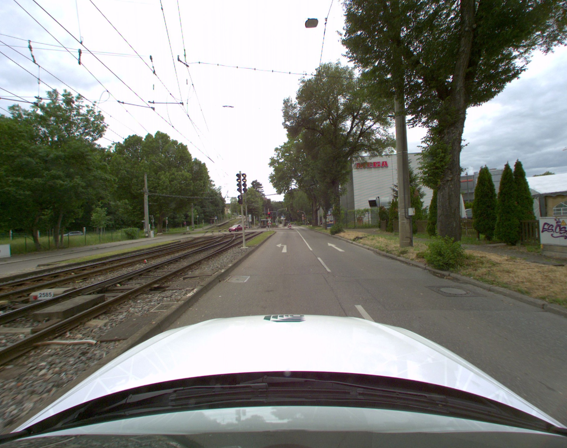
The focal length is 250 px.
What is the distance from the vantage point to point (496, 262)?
6.46 m

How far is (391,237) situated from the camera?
48.5ft

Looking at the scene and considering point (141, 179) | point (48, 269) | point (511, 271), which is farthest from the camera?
point (141, 179)

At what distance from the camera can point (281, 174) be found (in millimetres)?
43933

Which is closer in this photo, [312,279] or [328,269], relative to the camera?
[312,279]

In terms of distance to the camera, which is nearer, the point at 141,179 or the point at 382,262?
the point at 382,262

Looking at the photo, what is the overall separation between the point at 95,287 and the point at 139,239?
34328 millimetres

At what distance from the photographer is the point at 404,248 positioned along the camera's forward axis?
10413 mm

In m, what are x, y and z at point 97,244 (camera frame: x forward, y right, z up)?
(28.94, -21.98, -2.34)

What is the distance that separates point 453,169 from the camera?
293 inches

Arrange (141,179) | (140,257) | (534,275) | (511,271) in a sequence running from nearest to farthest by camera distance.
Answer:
1. (534,275)
2. (511,271)
3. (140,257)
4. (141,179)

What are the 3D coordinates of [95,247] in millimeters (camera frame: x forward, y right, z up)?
(24169, -18612, -2324)

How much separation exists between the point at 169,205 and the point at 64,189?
32.9m

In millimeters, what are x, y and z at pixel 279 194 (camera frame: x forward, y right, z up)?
(40962, -784, 4860)

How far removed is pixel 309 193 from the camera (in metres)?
51.2

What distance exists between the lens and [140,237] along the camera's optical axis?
4057 cm

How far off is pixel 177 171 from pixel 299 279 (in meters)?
54.3

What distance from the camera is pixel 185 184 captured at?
4947 centimetres

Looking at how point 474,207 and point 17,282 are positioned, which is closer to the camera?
point 17,282

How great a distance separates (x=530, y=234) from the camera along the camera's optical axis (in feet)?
31.5

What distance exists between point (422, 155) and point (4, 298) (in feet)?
38.4

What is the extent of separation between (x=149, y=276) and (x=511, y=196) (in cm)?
1375

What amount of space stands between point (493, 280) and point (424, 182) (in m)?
3.51
